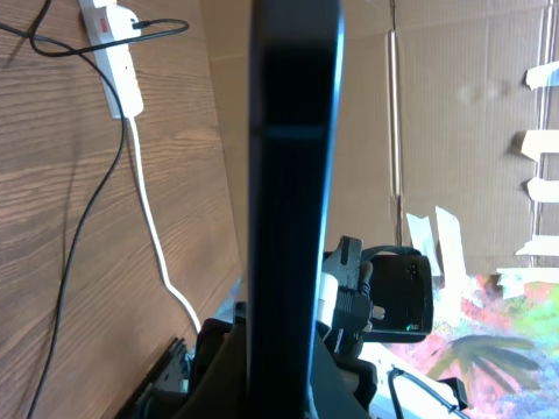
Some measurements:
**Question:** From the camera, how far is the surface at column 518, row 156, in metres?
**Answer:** Approximately 0.900 m.

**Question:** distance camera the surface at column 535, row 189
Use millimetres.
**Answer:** Approximately 914 mm.

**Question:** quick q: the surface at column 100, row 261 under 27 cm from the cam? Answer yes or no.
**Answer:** No.

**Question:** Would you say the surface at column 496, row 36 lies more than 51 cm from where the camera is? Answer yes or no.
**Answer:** Yes.

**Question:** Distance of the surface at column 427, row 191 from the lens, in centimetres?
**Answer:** Approximately 95.9 cm.

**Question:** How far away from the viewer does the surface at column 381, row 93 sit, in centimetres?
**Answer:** Approximately 91.1 cm.

